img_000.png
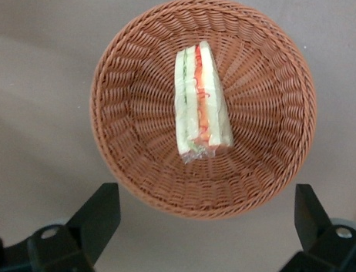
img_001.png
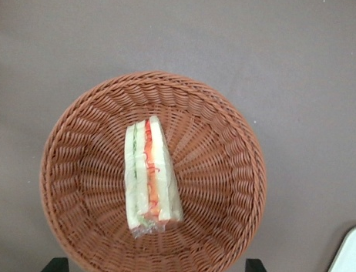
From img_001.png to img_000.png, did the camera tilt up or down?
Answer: Down.
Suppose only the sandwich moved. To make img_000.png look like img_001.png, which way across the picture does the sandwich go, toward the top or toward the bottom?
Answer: Toward the bottom.
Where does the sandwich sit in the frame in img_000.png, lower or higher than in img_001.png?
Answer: Higher.
